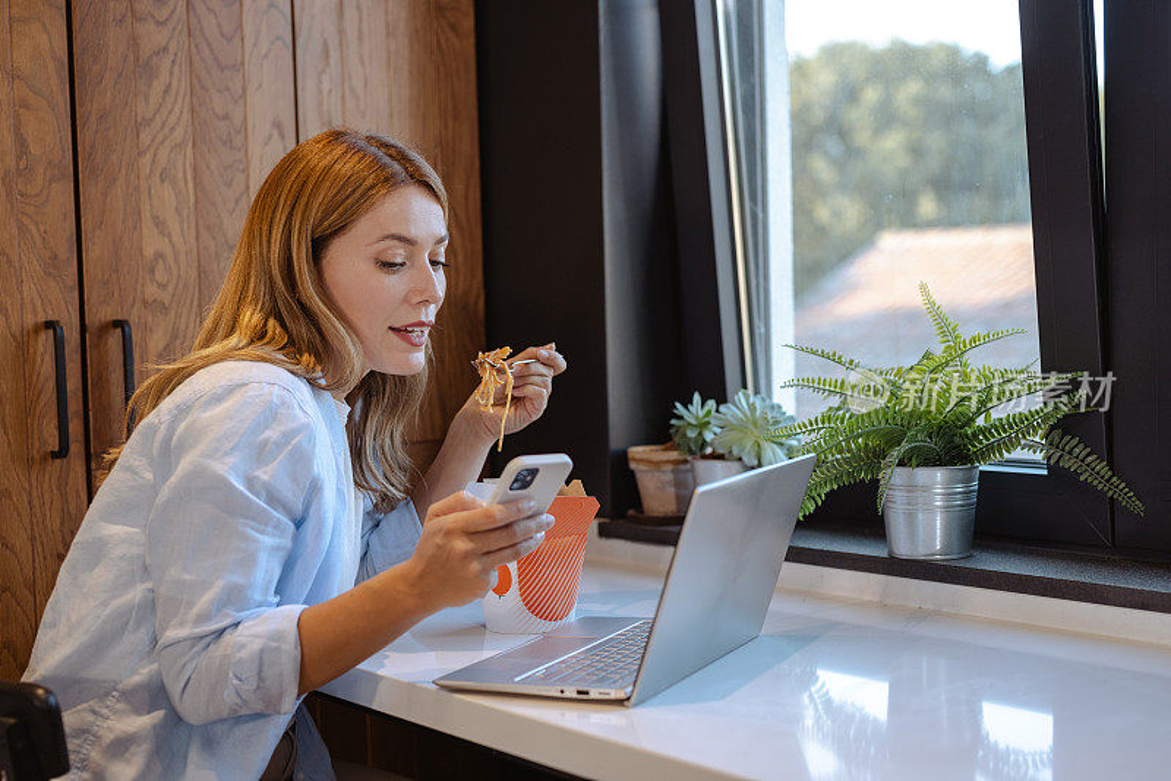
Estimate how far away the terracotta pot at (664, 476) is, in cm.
187.0
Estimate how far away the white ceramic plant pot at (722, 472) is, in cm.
176.9
